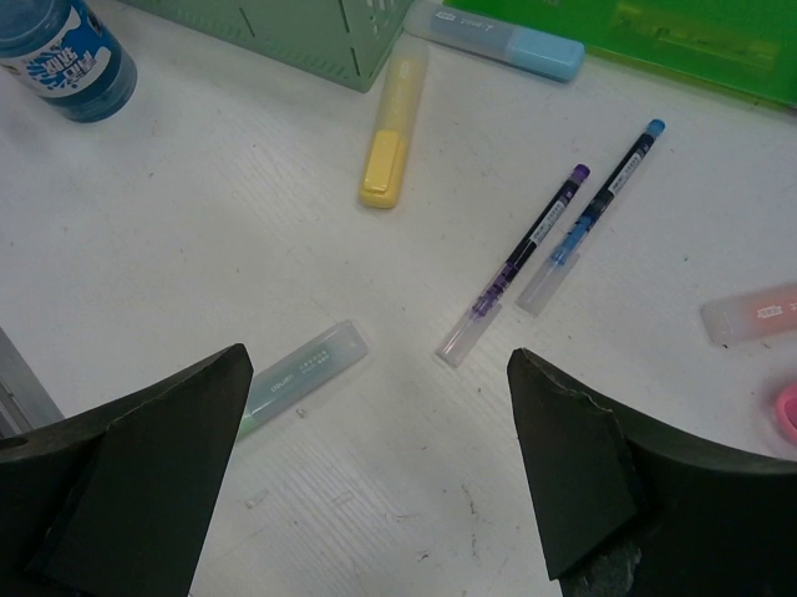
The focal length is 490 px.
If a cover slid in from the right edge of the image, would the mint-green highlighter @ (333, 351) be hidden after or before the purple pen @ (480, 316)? After.
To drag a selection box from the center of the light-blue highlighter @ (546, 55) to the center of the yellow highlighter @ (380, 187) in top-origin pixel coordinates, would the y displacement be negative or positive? Positive.
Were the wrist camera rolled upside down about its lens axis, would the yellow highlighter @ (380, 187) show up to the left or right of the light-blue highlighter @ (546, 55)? Right.
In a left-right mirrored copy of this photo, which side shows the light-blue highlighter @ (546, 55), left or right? Left.
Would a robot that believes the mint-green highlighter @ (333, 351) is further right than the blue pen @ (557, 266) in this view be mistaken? Yes.
